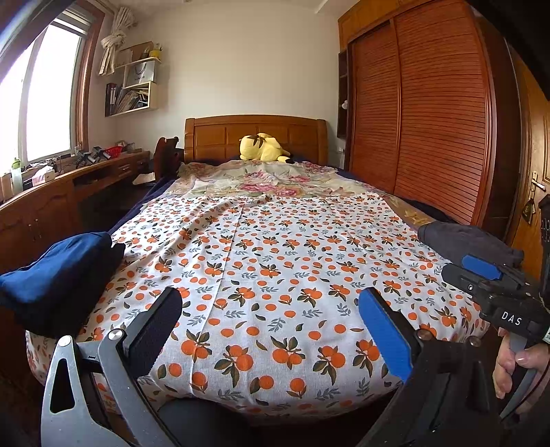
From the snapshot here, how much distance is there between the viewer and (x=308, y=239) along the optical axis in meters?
0.634

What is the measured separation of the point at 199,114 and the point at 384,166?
1.705 metres

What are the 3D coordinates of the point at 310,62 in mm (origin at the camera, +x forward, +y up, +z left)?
(1690, 1777, -431)

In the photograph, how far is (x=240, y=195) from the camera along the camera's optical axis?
1.030m

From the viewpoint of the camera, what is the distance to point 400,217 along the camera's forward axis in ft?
2.527

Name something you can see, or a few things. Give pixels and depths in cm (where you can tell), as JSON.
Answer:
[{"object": "slatted wardrobe", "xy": [430, 120], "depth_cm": 78.7}, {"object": "long wooden desk", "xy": [69, 193]}, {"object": "folded dark blue garment", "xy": [58, 275]}, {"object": "bed", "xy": [275, 268], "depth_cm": 49.1}, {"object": "dark grey garment", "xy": [464, 241]}, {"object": "yellow plush toy", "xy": [261, 148], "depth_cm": 171.7}]

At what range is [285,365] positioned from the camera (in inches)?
9.86

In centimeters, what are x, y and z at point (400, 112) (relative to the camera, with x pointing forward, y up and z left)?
(101.3, 76.0, -83.5)

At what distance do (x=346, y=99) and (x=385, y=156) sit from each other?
3.150 feet

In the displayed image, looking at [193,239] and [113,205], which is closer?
[193,239]

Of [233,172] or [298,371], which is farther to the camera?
[233,172]

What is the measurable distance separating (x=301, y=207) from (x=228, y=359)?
0.719m

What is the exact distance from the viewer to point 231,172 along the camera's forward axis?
5.121ft

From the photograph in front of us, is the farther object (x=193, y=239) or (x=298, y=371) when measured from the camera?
(x=193, y=239)

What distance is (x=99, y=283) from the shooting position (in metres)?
0.352

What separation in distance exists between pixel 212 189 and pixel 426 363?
1.201m

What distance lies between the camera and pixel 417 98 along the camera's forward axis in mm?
833

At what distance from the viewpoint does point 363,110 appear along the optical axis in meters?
1.444
